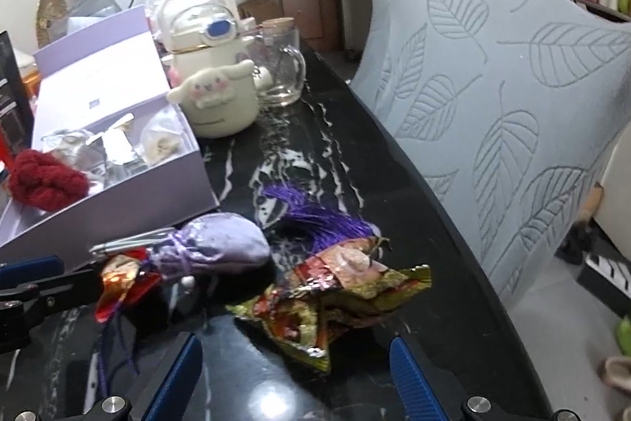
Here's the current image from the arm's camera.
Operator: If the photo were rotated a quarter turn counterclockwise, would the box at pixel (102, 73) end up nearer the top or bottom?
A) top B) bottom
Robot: B
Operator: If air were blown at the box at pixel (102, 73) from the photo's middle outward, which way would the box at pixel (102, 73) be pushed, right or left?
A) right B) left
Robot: B
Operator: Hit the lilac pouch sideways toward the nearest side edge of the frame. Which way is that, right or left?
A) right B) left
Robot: B
